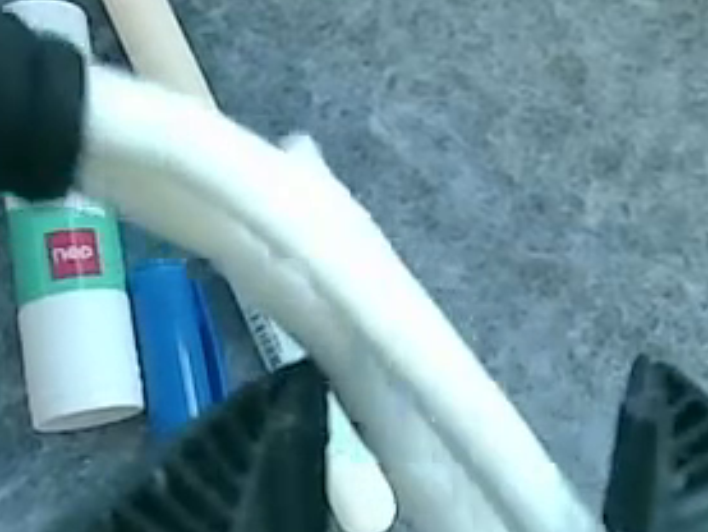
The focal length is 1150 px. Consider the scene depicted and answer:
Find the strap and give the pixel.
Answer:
(264, 231)

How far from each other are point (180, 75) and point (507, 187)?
7.0 cm

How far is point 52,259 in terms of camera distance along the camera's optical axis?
20.9 cm

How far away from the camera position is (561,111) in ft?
0.787

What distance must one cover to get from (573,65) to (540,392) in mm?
71

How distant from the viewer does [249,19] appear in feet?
0.792

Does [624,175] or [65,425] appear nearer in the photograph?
[65,425]

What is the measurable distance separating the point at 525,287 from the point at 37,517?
100 mm

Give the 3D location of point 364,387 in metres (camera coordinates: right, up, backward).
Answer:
(0.001, -0.012, -0.120)

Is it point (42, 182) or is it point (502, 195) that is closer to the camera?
point (42, 182)

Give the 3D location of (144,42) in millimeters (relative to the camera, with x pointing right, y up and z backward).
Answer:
(-42, 44, -229)

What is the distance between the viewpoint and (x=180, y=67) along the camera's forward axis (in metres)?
0.228

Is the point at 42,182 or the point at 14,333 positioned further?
the point at 14,333

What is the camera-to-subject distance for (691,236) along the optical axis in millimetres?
235

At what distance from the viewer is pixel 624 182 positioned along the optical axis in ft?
0.777

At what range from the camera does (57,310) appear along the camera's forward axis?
0.207 meters

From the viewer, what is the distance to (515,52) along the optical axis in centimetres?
24.3

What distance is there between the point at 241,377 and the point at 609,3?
0.113 meters
